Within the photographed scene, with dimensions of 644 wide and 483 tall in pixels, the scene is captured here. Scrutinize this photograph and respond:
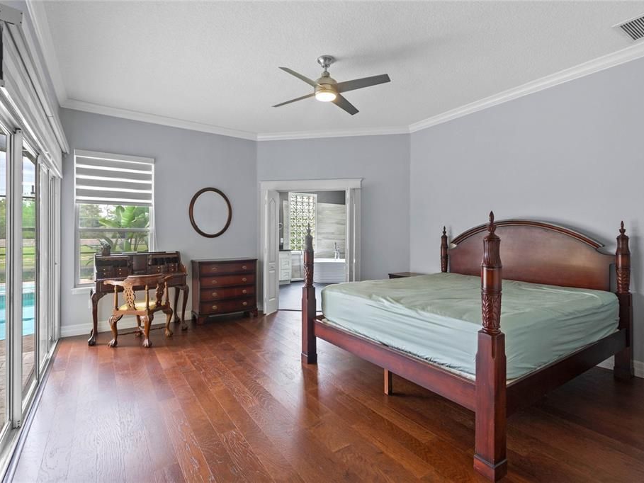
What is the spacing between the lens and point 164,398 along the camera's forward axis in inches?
111

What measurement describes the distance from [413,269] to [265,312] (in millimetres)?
2340

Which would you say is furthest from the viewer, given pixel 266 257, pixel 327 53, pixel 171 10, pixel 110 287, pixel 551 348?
pixel 266 257

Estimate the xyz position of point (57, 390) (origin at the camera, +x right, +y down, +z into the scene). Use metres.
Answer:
(-2.07, 1.17, 2.96)

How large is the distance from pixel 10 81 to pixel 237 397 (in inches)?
93.2

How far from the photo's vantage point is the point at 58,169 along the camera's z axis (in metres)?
4.04

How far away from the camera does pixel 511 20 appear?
106 inches

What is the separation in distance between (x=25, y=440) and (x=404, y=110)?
4727mm

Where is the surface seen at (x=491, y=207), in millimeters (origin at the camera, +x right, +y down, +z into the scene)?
(2040, -412, 4323)

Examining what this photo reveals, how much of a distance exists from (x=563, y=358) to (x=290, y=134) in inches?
184

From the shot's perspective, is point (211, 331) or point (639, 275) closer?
point (639, 275)

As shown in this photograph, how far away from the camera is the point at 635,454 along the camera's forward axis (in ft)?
6.48

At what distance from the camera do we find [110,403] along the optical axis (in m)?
2.74

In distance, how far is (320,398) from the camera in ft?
9.03

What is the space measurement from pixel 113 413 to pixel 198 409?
57 cm

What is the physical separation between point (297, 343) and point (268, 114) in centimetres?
296

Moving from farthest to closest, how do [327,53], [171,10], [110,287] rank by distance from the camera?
[110,287], [327,53], [171,10]

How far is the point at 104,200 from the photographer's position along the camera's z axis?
4.76m

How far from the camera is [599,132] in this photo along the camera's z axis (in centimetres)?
334

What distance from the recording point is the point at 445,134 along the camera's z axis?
4894mm

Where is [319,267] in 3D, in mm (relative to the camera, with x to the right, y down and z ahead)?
(-61, 651, 9206)

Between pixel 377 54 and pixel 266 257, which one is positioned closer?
pixel 377 54

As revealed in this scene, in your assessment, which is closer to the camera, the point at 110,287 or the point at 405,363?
the point at 405,363
